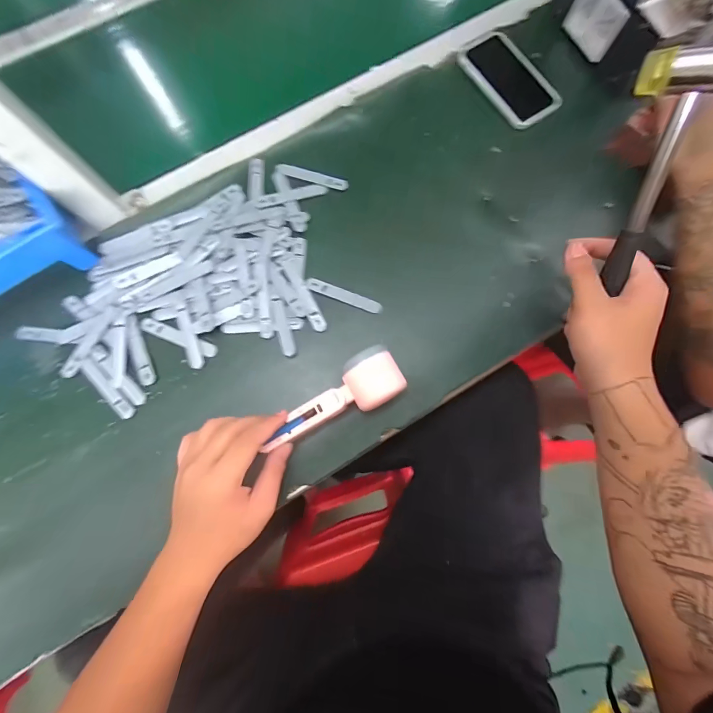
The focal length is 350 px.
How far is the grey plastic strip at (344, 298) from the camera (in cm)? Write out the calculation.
Edges: (306, 282), (382, 310)
True size ≈ 9.9 cm
Size in pixels = √((382 − 306)² + (310 − 282)²) = 81 px
Depth = focal length × true size ÷ size in pixels = 350 × 9.9 ÷ 81 = 42.8 cm
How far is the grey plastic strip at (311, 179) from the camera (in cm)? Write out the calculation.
Edges: (275, 167), (348, 186)
True size ≈ 10.0 cm
Size in pixels = √((348 − 275)² + (186 − 167)²) = 75 px
Depth = focal length × true size ÷ size in pixels = 350 × 10.0 ÷ 75 = 46.7 cm
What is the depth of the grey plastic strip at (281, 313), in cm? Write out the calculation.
Edges: (271, 279), (294, 355)
True size ≈ 9.5 cm
Size in pixels = √((294 − 271)² + (355 − 279)²) = 79 px
Depth = focal length × true size ÷ size in pixels = 350 × 9.5 ÷ 79 = 42.1 cm
